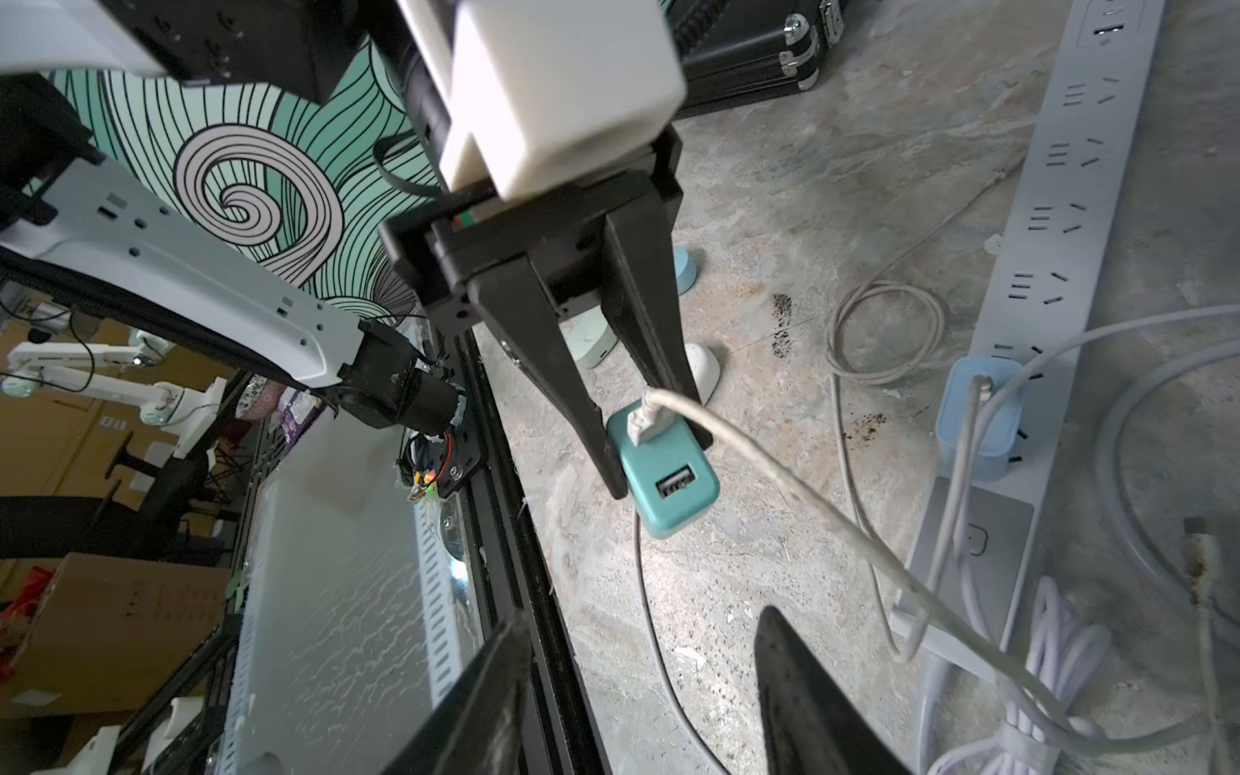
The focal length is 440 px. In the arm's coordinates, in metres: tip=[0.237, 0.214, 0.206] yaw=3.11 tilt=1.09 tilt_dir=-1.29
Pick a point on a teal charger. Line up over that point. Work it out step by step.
Teal charger: at (671, 489)
Spot straight below the gripper: (816, 652)
Offset right in the picture ≈ -0.005 m
Offset up in the picture ≈ 0.039 m
Picture right, in the arm's axes = (cos(yaw), sin(yaw)) = (cos(3.11), sin(3.11)) = (-1.000, 0.032)
Picture up, in the arm's axes = (-sin(yaw), cos(yaw)) = (-0.032, -1.000)
Move = offset right * picture right + offset up * picture up = -0.005 * (-1.000, 0.032) + 0.039 * (-0.032, -1.000) = (0.004, -0.039) m
Target = tip + move = (0.237, 0.214) + (0.004, -0.039) = (0.241, 0.175) m
Distance to move = sqrt(0.004^2 + (-0.039)^2) = 0.039 m
Lined up already (within 0.02 m)? 0.039 >= 0.02, so no
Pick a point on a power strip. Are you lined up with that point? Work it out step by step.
Power strip: at (1047, 221)
Spot straight below the gripper: (816, 652)
Offset right in the picture ≈ 0.170 m
Offset up in the picture ≈ 0.197 m
Picture right, in the arm's axes = (cos(yaw), sin(yaw)) = (cos(3.11), sin(3.11)) = (-1.000, 0.032)
Picture up, in the arm's axes = (-sin(yaw), cos(yaw)) = (-0.032, -1.000)
Move = offset right * picture right + offset up * picture up = 0.170 * (-1.000, 0.032) + 0.197 * (-0.032, -1.000) = (-0.176, -0.192) m
Target = tip + move = (0.237, 0.214) + (-0.176, -0.192) = (0.061, 0.022) m
Distance to move = sqrt((-0.176)^2 + (-0.192)^2) = 0.260 m
Lined up (within 0.02 m)? 0.260 >= 0.02, so no
